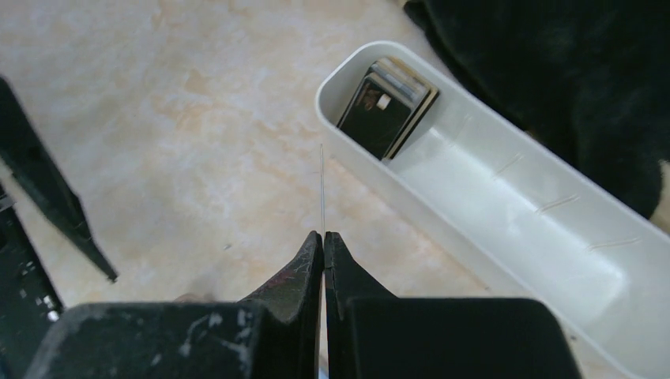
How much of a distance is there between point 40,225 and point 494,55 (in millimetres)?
498

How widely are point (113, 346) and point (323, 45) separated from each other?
1.381 ft

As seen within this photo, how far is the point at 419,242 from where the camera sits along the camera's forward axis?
33.7 centimetres

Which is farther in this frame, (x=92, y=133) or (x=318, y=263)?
(x=92, y=133)

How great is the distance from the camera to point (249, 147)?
37.6cm

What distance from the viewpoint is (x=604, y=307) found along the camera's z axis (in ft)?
1.01

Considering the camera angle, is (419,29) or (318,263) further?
(419,29)

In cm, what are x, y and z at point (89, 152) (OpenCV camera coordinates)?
(-28.0, -4.5, 38.6)

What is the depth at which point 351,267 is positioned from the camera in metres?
0.10

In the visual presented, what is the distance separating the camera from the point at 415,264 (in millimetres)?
332

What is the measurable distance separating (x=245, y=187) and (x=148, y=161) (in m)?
0.12

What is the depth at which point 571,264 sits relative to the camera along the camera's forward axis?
0.32 metres

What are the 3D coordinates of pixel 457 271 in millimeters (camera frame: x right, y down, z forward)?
(118, 77, 328)

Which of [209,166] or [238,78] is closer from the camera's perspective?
[209,166]

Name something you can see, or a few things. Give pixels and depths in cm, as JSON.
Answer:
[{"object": "white tray", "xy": [490, 205], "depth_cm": 33.7}]

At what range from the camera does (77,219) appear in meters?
0.20

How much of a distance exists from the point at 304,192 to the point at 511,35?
24.3 cm

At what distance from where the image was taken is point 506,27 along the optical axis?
0.30 metres
